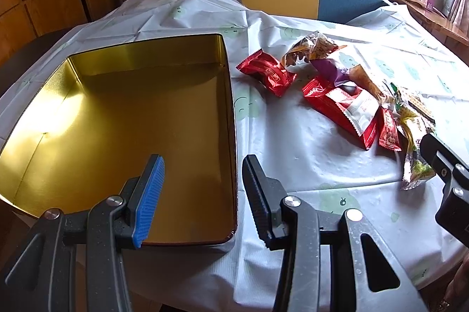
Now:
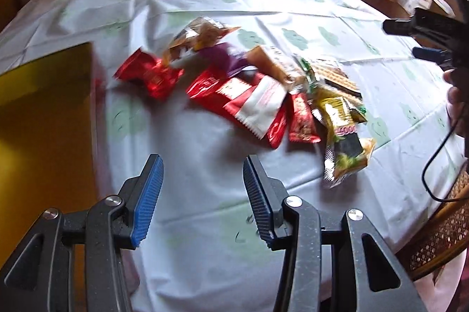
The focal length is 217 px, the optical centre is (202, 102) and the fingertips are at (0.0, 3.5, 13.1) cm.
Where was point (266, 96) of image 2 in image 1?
[365, 104]
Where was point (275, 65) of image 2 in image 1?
[372, 82]
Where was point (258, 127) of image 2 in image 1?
[359, 126]
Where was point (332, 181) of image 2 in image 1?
[408, 182]
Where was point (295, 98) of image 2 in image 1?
[385, 112]
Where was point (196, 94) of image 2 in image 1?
[310, 94]
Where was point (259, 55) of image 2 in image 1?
[360, 72]
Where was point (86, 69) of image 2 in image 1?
[215, 55]
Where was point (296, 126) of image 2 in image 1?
[385, 134]
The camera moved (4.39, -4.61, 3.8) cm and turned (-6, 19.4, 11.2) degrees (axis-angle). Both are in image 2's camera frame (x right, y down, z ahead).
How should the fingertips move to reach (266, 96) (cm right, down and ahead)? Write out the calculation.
In image 1: (365, 104)
Lens distortion: too large to triangulate
Depth ~ 21.4 cm
Right of the camera ~ 6.5 cm
Down from the camera ~ -0.6 cm
From the fingertips = (right, down, depth) - fingertips = (6.5, -0.6, 21.4) - (0.0, 3.5, 13.1) = (6.5, -4.1, 8.3) cm
If I closed now, would that point be between the fingertips? no
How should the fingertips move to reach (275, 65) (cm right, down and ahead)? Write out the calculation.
In image 1: (372, 82)
Lens distortion: too large to triangulate
Depth ~ 24.7 cm
Right of the camera ~ 8.7 cm
Down from the camera ~ -4.4 cm
From the fingertips = (right, down, depth) - fingertips = (8.7, -4.4, 24.7) - (0.0, 3.5, 13.1) = (8.7, -7.9, 11.6) cm
If I closed now, would that point be between the fingertips? no
